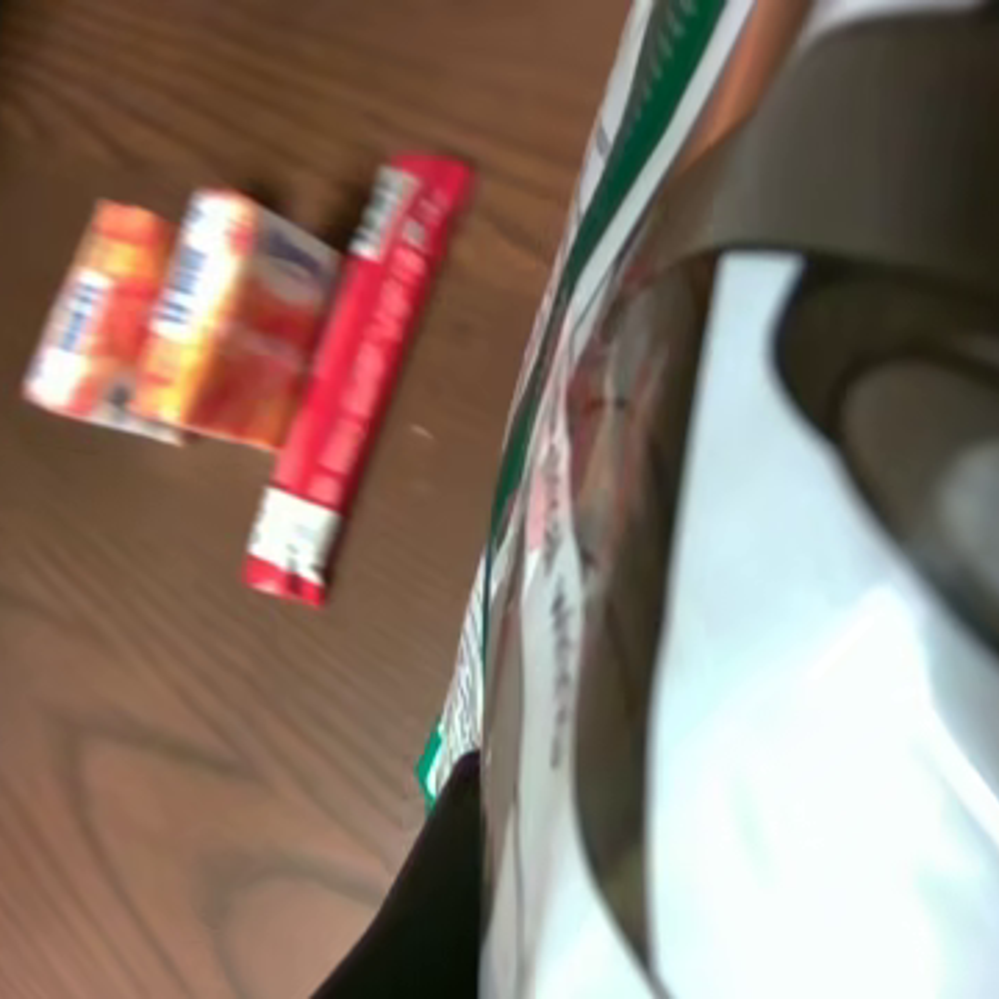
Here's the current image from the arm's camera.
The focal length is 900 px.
Q: Is the left half of the image free of the small orange box at x=253, y=273?
A) yes
B) no
A: B) no
Q: If the camera were level and pointing due north, would the small orange box at x=253, y=273 be toward the west or east?
A) east
B) west
A: B) west
